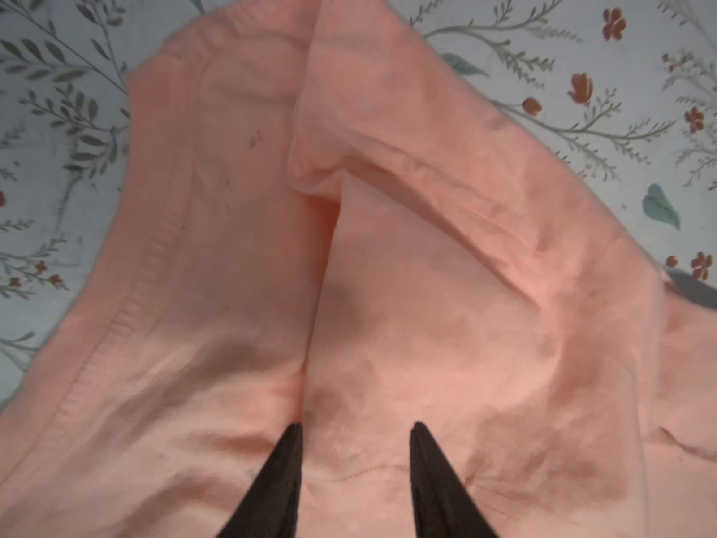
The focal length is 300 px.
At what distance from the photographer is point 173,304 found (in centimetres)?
12.6

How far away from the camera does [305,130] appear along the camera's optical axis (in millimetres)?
133

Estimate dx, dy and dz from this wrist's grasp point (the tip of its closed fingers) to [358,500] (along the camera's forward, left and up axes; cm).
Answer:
(4.9, -0.2, -5.1)

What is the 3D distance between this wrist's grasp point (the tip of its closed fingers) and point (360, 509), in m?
0.075

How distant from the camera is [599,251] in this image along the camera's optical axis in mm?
151

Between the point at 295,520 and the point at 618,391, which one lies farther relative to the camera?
the point at 618,391

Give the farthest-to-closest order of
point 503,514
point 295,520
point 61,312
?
point 503,514 → point 61,312 → point 295,520

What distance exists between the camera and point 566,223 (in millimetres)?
151

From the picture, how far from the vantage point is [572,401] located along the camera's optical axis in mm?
143

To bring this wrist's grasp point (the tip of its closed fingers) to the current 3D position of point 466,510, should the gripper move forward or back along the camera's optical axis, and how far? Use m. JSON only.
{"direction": "back", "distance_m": 0.031}

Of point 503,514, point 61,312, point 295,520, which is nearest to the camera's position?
point 295,520

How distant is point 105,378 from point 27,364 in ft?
0.092

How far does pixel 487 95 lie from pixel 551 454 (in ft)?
0.540

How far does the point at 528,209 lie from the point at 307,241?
0.108 metres

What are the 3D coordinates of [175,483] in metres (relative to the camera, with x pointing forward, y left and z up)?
(0.127, 0.078, -0.085)

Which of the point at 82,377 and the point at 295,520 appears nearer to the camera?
the point at 295,520

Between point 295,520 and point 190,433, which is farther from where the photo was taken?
point 190,433

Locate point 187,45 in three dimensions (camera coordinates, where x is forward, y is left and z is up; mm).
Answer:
(124, 71, 87)

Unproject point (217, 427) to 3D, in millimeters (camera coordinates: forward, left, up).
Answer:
(130, 62, -64)

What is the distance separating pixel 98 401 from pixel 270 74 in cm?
14.6

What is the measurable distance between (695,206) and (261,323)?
10.07 inches

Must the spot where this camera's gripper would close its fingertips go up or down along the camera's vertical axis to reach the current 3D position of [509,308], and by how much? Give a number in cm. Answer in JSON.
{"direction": "up", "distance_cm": 3.4}

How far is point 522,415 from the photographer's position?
0.471 ft

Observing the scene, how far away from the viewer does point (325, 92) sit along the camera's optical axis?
134 millimetres

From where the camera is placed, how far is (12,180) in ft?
0.372

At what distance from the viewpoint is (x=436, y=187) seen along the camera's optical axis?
0.142 m

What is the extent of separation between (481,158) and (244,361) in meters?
0.140
